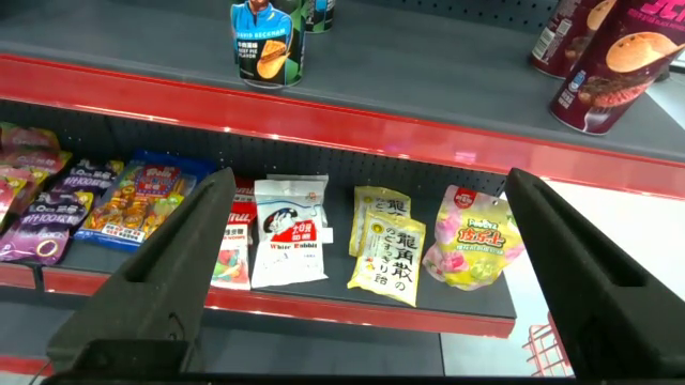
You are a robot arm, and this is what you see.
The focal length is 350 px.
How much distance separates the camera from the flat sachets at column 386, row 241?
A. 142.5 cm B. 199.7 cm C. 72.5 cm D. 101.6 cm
C.
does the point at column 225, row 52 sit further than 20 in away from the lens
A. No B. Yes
A.
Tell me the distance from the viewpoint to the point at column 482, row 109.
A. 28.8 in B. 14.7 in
B.
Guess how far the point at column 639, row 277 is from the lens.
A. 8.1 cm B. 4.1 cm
A.
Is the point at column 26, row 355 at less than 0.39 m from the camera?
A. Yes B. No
B.
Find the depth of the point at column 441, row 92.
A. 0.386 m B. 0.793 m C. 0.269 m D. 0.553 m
A.
